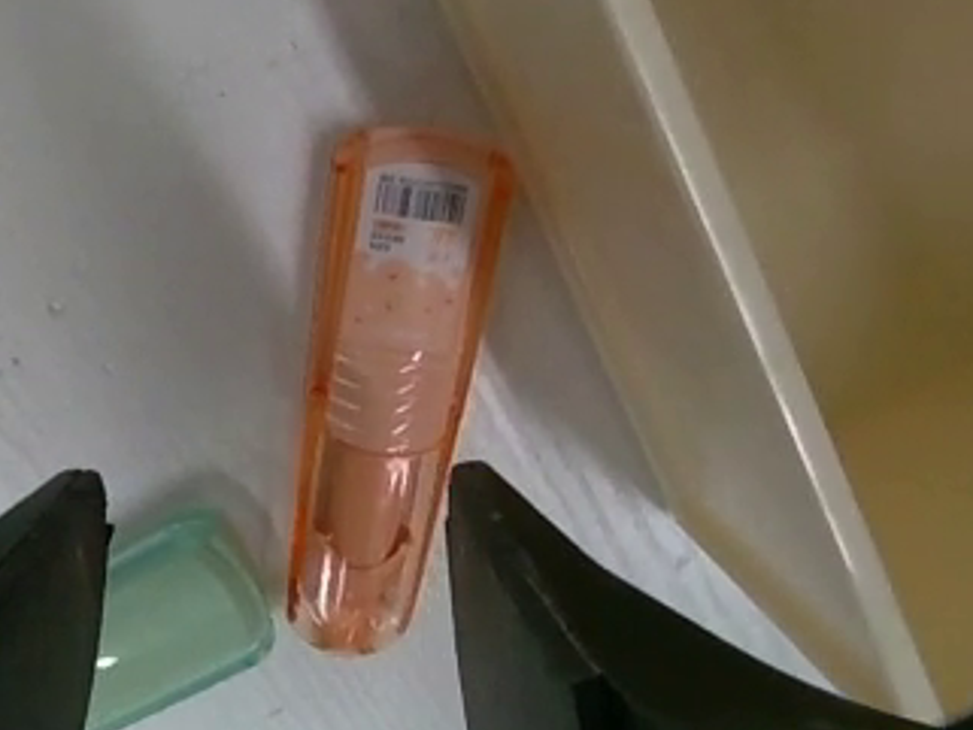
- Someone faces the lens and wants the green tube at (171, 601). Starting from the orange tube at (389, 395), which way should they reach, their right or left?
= right
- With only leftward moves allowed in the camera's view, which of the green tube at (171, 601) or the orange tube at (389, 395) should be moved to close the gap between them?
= the orange tube
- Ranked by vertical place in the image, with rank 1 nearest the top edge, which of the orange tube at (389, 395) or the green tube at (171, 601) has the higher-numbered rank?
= the green tube
